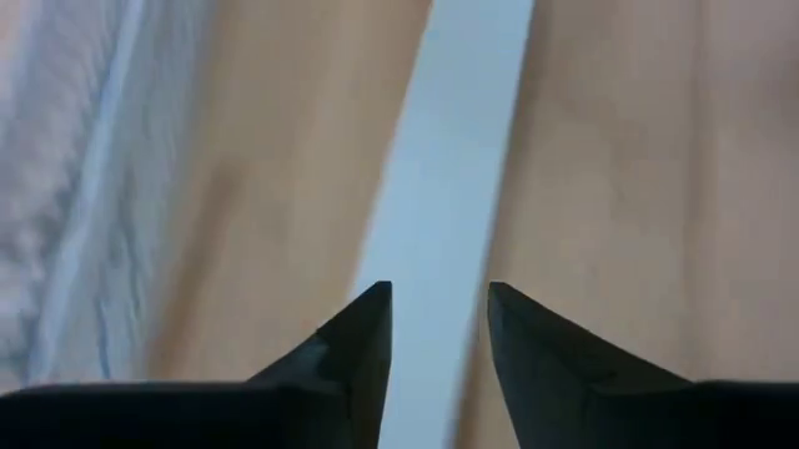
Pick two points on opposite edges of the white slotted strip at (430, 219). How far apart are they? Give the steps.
Actual size ≈ 6.0 cm
Opposite edges: (374, 209), (492, 230)
Apparent size = √((492 − 374)² + (230 − 209)²) = 120 px
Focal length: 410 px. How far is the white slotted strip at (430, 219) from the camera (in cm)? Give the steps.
Distance from the camera = focal length × actual size / apparent size = 410 × 6.0 / 120 = 20.5 cm
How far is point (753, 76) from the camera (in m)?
0.222
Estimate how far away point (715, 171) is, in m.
0.207
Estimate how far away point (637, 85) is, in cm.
22.2
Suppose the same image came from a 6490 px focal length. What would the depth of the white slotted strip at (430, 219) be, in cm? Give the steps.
Distance from the camera = focal length × actual size / apparent size = 6490 × 6.0 / 120 = 324.5 cm
